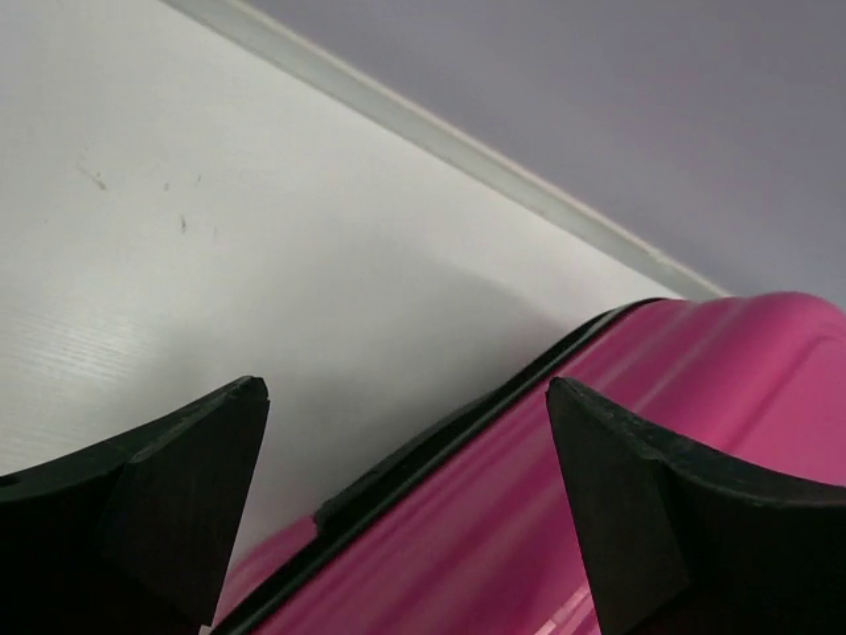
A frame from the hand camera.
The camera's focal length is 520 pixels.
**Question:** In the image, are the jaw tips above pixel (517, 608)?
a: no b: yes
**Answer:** b

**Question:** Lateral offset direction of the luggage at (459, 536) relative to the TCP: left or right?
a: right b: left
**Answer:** a

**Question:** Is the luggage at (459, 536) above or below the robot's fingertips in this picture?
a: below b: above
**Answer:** a

